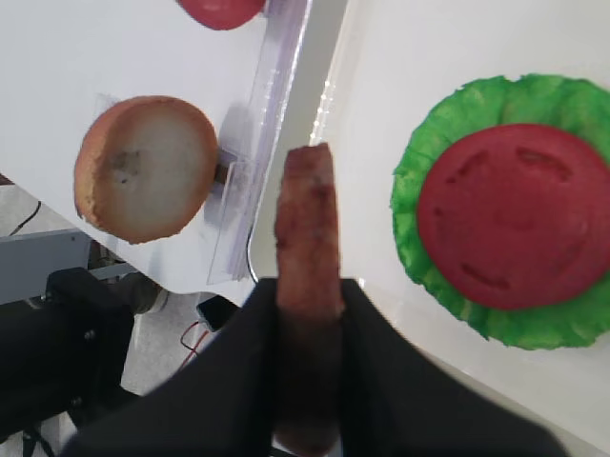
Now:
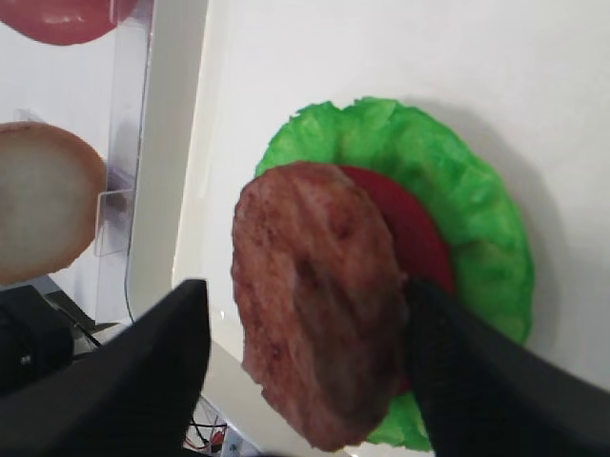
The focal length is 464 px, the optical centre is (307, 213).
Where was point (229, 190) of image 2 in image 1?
[354, 161]
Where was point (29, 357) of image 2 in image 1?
[92, 331]
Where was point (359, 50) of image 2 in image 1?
[508, 41]
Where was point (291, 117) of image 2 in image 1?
[456, 90]
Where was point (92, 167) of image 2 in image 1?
[209, 143]
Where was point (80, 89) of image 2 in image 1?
[182, 76]
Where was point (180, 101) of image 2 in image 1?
[313, 83]
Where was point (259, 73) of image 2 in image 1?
[400, 60]
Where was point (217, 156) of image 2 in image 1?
[344, 132]
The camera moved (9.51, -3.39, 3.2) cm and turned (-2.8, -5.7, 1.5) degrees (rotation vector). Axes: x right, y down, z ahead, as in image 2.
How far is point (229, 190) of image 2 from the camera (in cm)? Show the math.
In image 1: (354, 161)
Lens distortion: small
Corrected for the turn = (354, 161) rotated by (2.8, 5.7, -1.5) degrees = (400, 135)
Parallax in x = 400 - 229 = 171 px
Pixels from centre = 400 - 307 = 93 px
Depth = (focal length × move right - pixels from centre × move ahead) / parallax = (464 × 9.51 - 93 × 3.2) / 171 = (4412.64 - 297.6) / 171 = 4115.04 / 171 = 24.1 cm
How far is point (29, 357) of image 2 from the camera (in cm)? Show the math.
In image 1: (92, 331)
Lens distortion: small
Corrected for the turn = (92, 331) rotated by (2.8, 5.7, -1.5) degrees = (150, 308)
Parallax in x = 150 - 29 = 121 px
Pixels from centre = 150 - 307 = -157 px
Depth = (focal length × move right - pixels from centre × move ahead) / parallax = (464 × 9.51 - (-157) × 3.2) / 121 = (4412.64 - (-502.4)) / 121 = 4915.04 / 121 = 40.6 cm
